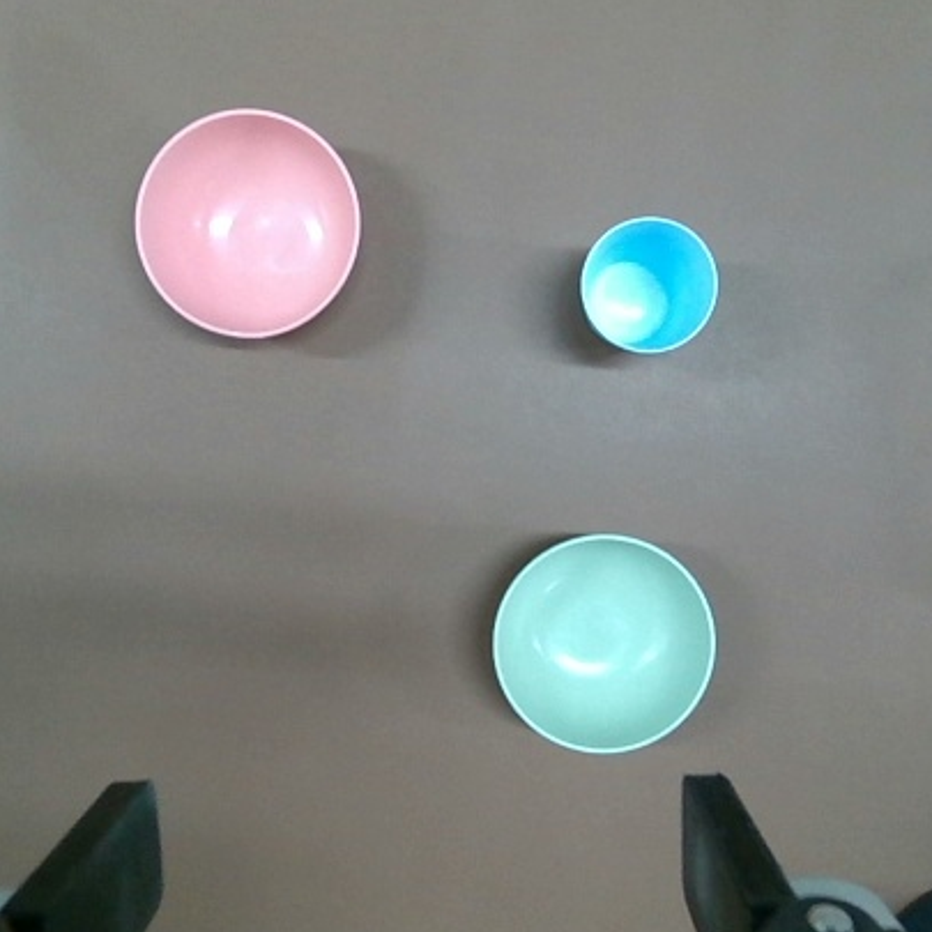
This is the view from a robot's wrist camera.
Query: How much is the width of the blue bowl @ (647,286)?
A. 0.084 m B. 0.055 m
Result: A.
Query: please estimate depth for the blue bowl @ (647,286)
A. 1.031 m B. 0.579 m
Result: B.
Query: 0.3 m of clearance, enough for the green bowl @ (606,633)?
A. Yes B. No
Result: A.
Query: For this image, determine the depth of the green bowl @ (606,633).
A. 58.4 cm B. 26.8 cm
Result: A.
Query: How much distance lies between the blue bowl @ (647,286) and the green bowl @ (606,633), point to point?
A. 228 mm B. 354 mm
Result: A.
